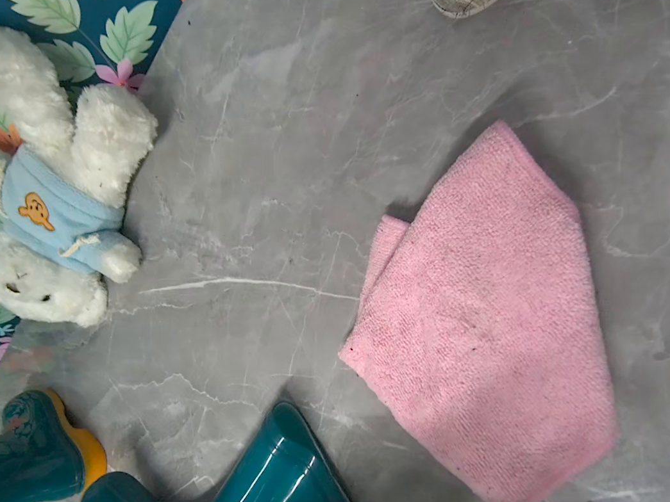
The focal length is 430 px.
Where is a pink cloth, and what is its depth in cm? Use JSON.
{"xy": [474, 347], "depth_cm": 25.5}
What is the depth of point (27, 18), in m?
0.39
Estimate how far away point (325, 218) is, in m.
0.34
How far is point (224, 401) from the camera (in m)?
0.43
